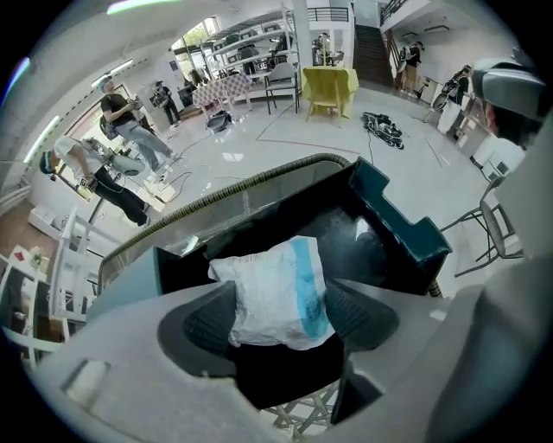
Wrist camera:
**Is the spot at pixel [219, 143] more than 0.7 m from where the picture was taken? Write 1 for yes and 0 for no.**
1

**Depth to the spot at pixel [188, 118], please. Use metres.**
3.06 m

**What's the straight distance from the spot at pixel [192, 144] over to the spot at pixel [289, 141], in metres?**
1.70 m

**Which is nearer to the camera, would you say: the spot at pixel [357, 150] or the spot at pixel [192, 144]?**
the spot at pixel [357, 150]

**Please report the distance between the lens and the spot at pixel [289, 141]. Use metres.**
1.35 m

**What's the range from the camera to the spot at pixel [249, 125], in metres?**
1.76 m

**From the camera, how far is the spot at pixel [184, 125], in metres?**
2.73 m

